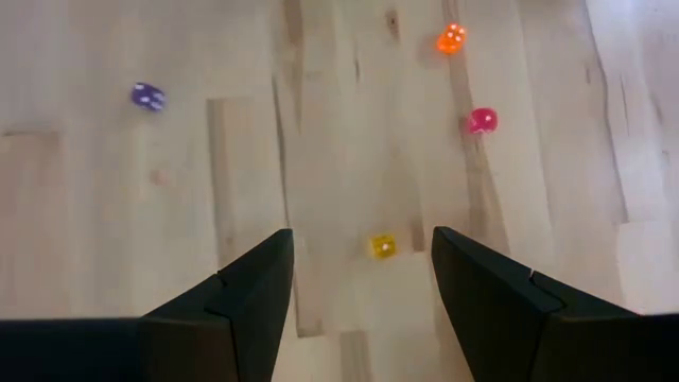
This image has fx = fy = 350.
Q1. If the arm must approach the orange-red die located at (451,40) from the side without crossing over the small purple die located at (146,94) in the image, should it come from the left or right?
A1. right

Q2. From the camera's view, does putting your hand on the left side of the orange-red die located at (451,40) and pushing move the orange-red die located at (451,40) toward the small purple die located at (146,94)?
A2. no

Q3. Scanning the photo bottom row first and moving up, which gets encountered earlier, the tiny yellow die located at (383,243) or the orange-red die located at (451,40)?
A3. the tiny yellow die

